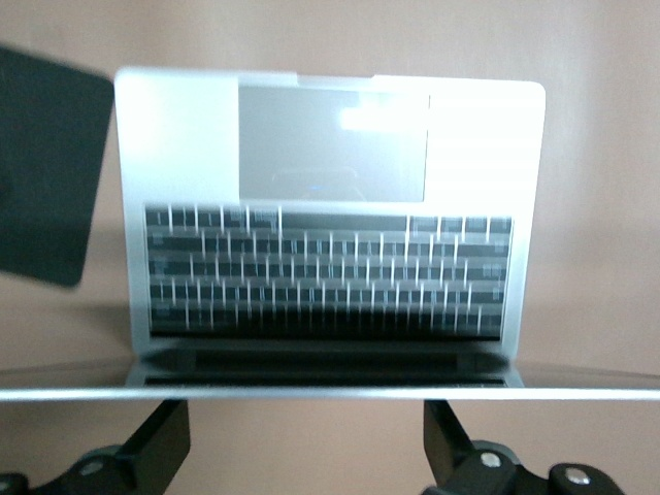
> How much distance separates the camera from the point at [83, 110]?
11.2 in
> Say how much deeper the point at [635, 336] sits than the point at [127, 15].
2.1 in
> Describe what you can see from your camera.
An open silver laptop with dark keys sits on a tan or light brown surface, appearing upside down with its trackpad toward the top of the view. Part of a dark, flat object with rounded corners is visible at the left edge. Two black gripper fingers reach in from the bottom corners.
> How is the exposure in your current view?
Bright, with washed-out highlights and glare.
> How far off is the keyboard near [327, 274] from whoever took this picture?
12.0 in
